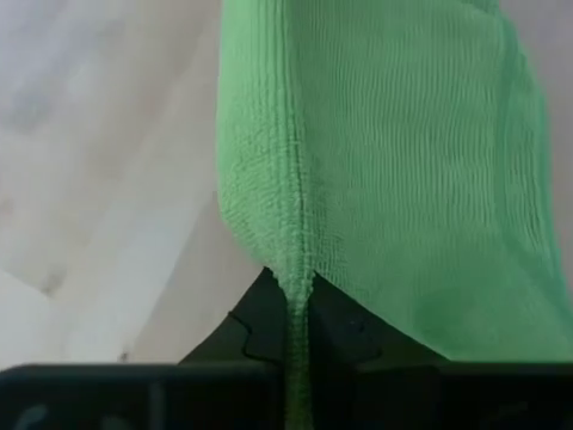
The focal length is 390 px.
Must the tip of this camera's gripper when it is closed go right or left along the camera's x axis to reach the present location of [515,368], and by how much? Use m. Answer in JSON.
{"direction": "right", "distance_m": 0.020}

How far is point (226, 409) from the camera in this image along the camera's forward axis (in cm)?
3.6

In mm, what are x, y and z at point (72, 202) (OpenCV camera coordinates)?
(-107, -6, 185)

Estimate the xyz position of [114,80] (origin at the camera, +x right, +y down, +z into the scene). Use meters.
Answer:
(-0.093, -0.072, 0.201)

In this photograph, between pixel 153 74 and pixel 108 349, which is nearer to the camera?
pixel 108 349

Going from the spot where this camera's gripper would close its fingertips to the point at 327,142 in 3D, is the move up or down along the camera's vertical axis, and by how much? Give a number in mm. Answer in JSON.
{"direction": "up", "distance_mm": 50}

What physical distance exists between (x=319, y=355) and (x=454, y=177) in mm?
120

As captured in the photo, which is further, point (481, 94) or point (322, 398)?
point (481, 94)

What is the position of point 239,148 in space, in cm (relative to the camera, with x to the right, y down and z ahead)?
(-1.4, -2.0, 11.4)

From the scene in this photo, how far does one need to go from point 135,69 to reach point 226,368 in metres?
0.20

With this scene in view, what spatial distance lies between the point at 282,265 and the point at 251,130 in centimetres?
4.2

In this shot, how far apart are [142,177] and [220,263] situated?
0.06m

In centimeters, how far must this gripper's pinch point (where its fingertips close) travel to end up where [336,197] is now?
5.9

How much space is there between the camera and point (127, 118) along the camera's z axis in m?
0.19

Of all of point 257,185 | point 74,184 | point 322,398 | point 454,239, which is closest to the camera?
point 322,398

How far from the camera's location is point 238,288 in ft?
0.56

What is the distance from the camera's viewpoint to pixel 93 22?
21.2cm

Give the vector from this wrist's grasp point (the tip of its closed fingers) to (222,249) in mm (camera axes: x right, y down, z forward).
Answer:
(-30, -5, 64)

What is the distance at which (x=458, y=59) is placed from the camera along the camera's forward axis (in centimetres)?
18.3

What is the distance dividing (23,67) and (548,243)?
0.28m

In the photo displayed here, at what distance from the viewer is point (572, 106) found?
18.0 centimetres

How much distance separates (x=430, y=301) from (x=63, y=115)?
20.1 cm

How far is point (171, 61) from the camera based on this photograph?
0.20 metres

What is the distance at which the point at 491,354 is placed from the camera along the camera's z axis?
152 mm

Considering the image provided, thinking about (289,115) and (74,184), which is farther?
(74,184)

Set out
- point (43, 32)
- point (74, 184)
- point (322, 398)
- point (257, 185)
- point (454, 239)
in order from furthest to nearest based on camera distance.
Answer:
point (43, 32) → point (74, 184) → point (454, 239) → point (257, 185) → point (322, 398)

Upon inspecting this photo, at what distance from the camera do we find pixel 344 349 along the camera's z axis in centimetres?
6.4
